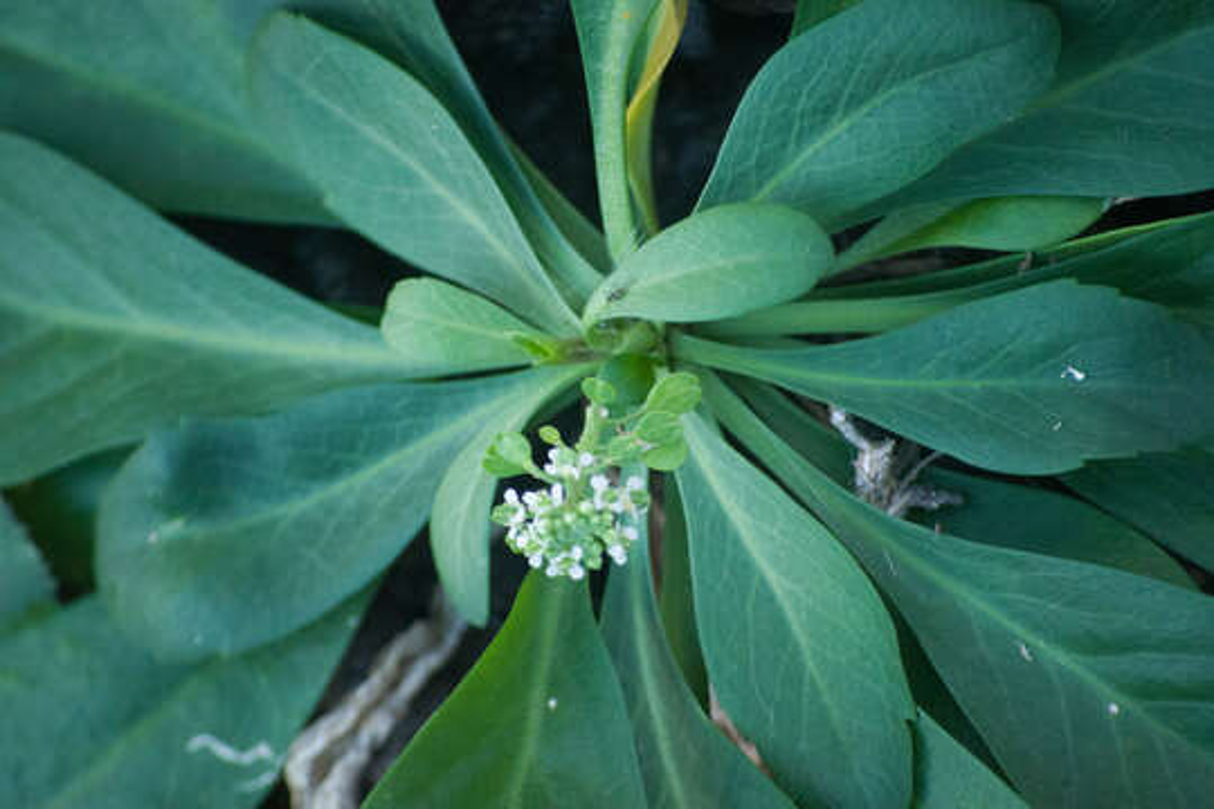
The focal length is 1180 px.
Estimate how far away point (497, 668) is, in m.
0.14
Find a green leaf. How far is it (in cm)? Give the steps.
Position in the image: (282, 511)
Opposite edges: (106, 601), (565, 371)
Size in the image = sqrt((565 - 106)**2 + (601 - 371)**2) = 513 px
Real size ~ 6.2 cm
Depth = focal length * real size / size in the image = 1180 * 6.2 / 513 = 14.3 cm
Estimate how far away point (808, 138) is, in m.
0.12
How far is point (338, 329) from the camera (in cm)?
15.1
